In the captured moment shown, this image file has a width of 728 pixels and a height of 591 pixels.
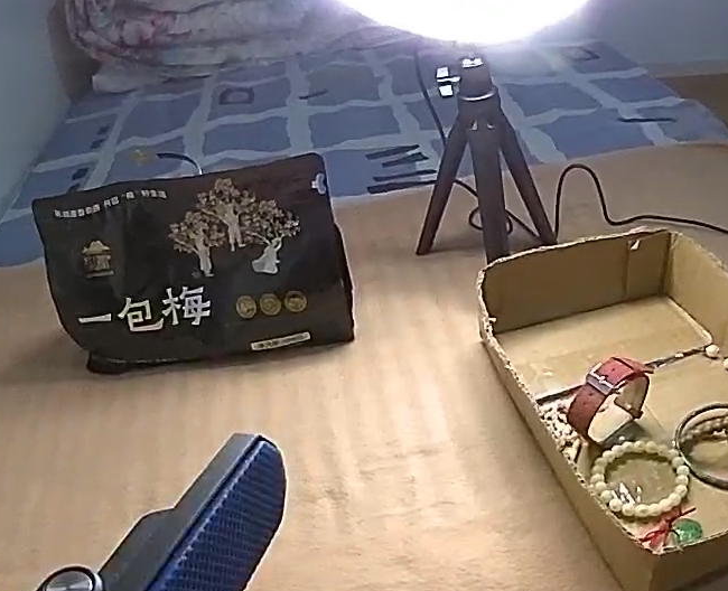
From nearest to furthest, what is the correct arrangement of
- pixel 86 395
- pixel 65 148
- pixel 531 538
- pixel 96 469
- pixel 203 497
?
pixel 203 497 < pixel 531 538 < pixel 96 469 < pixel 86 395 < pixel 65 148

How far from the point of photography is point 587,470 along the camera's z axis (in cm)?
39.4

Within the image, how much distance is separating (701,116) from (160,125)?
790 mm

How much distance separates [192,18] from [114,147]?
1.005ft

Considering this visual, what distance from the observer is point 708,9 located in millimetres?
1684

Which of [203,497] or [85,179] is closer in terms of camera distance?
[203,497]

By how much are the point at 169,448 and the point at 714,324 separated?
1.318 ft

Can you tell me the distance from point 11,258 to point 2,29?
405 millimetres

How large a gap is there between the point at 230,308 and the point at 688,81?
1.752 m

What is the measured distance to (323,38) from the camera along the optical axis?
1194mm

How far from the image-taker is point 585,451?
406 millimetres

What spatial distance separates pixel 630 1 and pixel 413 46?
86.1 centimetres

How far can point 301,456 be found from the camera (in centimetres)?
44.8

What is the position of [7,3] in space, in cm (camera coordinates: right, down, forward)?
(-59.3, -42.3, 91.5)

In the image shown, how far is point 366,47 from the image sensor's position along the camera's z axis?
3.950ft

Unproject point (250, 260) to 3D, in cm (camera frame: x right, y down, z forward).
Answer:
(-8.4, -2.5, 50.4)

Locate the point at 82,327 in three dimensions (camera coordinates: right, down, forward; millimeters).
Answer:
(-227, 27, 518)

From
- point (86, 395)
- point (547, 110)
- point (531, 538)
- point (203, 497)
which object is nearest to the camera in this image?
point (203, 497)

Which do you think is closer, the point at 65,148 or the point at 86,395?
the point at 86,395

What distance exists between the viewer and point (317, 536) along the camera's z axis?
39.4cm

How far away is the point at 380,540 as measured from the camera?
0.385 metres

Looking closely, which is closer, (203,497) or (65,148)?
(203,497)

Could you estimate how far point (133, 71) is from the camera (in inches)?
45.75
